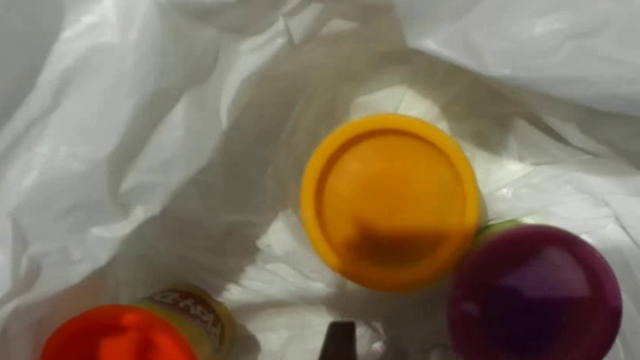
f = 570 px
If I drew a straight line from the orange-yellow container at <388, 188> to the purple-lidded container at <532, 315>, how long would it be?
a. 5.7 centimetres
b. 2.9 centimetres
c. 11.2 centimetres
a. 5.7 centimetres
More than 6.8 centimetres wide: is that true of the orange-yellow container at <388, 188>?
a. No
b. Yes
a. No
